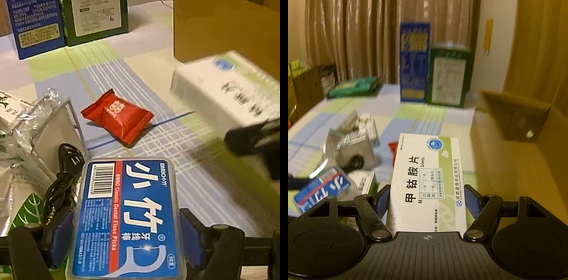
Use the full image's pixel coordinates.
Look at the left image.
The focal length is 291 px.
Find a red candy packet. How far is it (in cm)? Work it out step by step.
Pixel: (117, 118)
Edge pixels: (95, 101), (142, 132)
Span in the image = √((142 - 95)² + (132 - 101)²) = 56 px
Actual span ≈ 6.2 cm
Depth = focal length × actual span / span in the image = 291 × 6.2 / 56 = 32.2 cm
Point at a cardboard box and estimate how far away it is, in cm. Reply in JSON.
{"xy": [246, 23], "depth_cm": 27.4}
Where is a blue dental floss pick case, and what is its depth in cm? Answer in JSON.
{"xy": [126, 206], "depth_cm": 13.6}
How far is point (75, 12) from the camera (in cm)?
45.8
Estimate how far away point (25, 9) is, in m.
0.421
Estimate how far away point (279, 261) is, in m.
0.071
